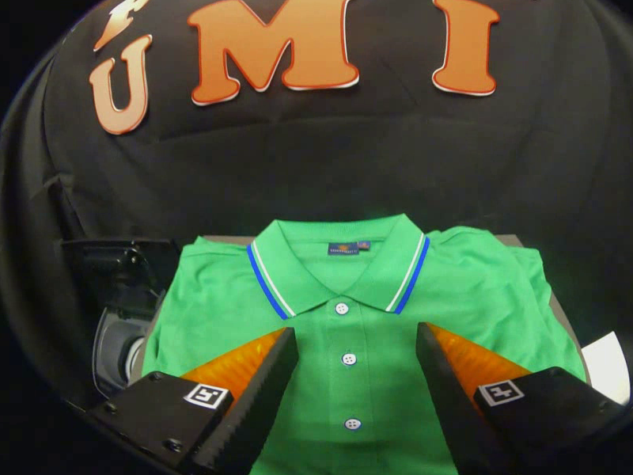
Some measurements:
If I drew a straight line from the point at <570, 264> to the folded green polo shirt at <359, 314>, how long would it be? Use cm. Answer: 111.9
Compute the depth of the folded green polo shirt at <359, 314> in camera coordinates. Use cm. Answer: 17.1
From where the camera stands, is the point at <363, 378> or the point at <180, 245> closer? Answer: point at <363, 378>
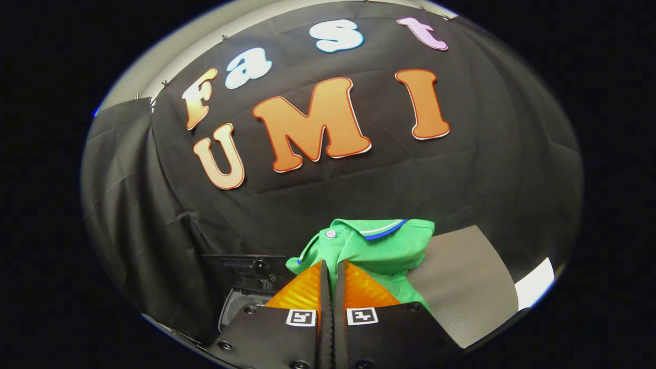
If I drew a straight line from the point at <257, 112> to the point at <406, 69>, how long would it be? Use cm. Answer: 58.7
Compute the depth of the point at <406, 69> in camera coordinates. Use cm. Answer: 42.6
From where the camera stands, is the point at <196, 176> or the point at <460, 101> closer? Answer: point at <460, 101>
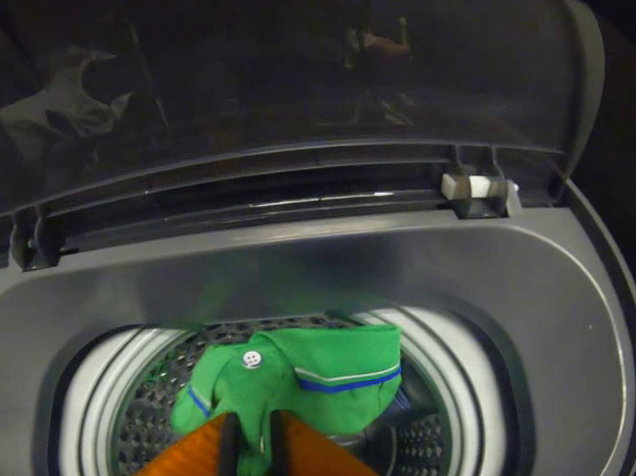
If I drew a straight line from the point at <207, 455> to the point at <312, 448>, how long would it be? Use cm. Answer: 3.7
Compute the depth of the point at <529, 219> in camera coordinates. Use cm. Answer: 15.9
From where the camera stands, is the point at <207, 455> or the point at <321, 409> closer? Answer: point at <207, 455>
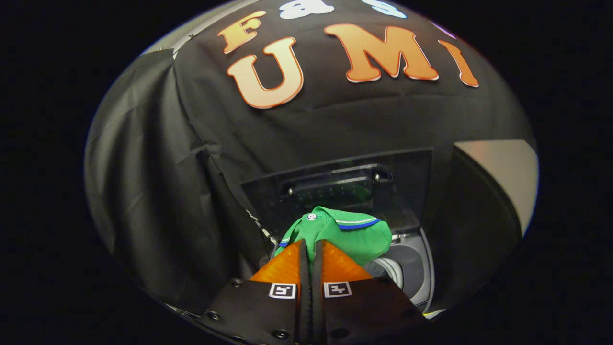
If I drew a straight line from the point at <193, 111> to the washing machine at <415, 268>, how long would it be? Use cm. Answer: 103.9
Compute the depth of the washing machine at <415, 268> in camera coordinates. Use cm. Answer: 22.2
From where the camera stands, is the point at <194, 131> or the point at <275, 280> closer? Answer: point at <275, 280>
